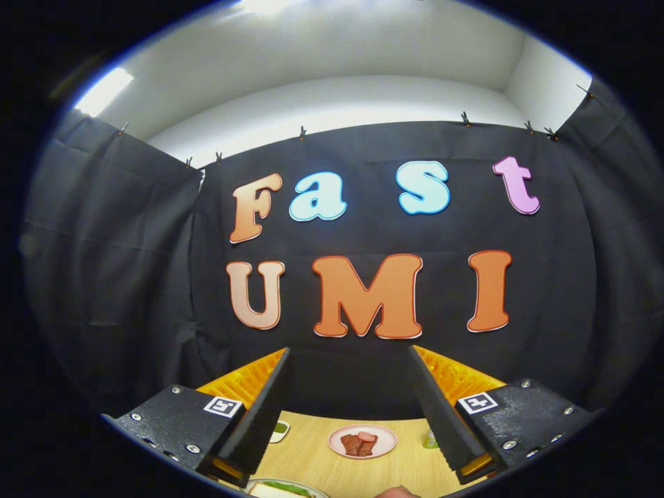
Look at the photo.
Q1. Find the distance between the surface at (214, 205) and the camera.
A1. 1.156 meters.

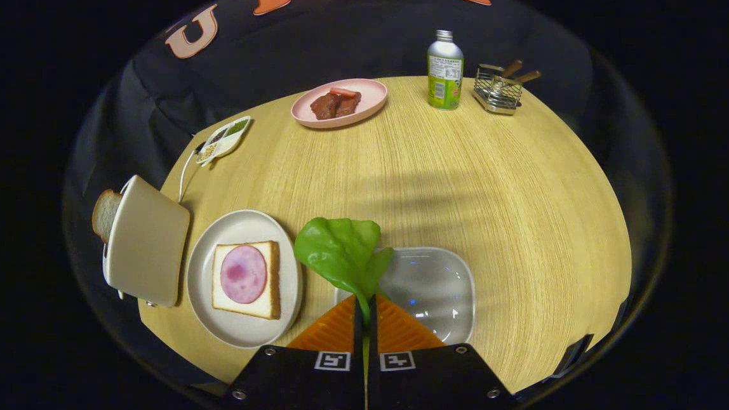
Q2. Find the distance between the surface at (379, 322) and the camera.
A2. 0.102 meters.

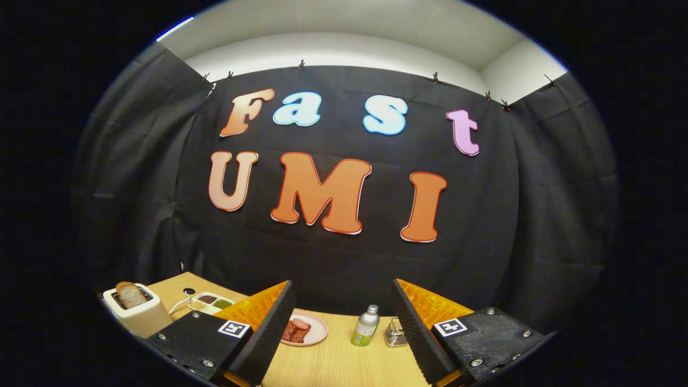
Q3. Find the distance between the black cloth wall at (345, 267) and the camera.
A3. 0.717 meters.

